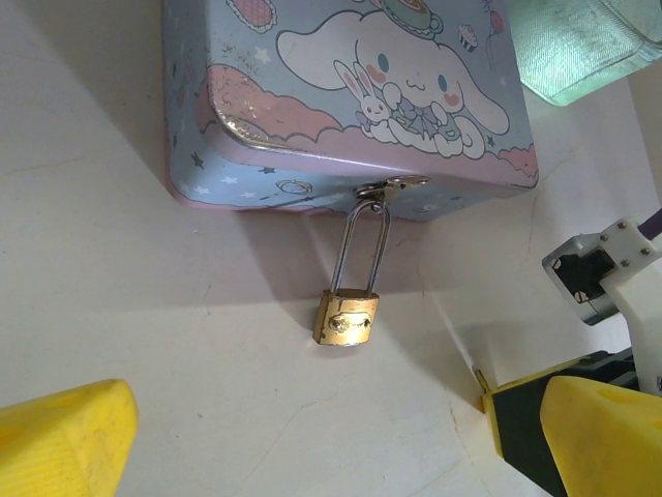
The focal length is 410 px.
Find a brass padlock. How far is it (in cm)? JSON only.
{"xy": [345, 316], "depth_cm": 19.6}
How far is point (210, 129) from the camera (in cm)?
12.4
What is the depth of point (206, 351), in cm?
17.5
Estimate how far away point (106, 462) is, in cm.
8.3
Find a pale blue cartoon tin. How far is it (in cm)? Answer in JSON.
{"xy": [341, 93], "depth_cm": 14.8}
